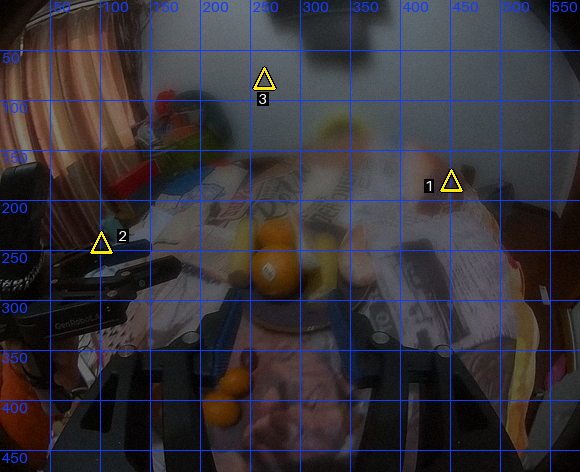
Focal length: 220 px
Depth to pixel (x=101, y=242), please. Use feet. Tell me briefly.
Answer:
Depth: 4.4 feet.
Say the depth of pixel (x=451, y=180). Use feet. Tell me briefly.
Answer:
Estimated at 1.5 feet.
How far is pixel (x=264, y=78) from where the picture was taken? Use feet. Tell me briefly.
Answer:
Approximately 4.1 feet.
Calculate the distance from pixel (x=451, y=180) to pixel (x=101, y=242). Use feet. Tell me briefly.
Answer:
About 6.9 feet, straight-line.
